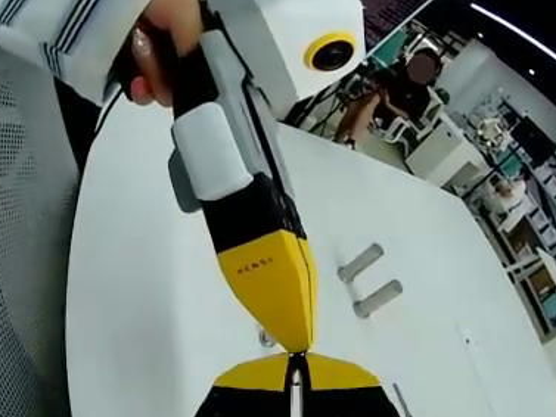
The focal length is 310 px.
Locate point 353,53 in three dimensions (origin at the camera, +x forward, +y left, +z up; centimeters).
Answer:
(14.1, -3.8, 7.8)

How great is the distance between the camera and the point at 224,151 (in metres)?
0.102

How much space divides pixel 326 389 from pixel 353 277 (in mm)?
319

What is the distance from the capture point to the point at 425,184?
34.65 inches

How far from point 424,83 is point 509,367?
2.169 m

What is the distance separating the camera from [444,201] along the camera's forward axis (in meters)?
0.894

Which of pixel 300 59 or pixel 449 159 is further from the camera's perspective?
pixel 449 159

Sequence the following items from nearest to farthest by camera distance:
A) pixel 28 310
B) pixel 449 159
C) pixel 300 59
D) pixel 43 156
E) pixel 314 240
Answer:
pixel 300 59 < pixel 28 310 < pixel 43 156 < pixel 314 240 < pixel 449 159

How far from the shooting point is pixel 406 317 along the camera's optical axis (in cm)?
40.8

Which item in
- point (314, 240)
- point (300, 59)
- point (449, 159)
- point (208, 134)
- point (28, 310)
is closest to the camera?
point (208, 134)

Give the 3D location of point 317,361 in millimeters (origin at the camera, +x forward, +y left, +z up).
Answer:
(100, -14, -54)

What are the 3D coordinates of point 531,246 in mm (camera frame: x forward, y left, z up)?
(3775, -4085, -584)

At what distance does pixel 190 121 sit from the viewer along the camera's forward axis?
0.332 ft

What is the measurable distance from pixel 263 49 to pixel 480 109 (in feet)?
20.038

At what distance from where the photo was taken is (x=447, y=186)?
3.525m

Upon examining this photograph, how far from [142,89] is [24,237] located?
16.5 centimetres

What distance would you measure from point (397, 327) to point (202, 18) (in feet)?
1.360

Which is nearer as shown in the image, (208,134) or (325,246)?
(208,134)

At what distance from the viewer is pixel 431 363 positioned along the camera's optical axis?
0.369 meters

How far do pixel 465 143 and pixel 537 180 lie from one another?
2472 mm

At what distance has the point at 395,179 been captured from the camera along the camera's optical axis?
0.750 metres

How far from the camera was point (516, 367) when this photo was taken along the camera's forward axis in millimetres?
503

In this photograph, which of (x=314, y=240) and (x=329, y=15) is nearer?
(x=329, y=15)
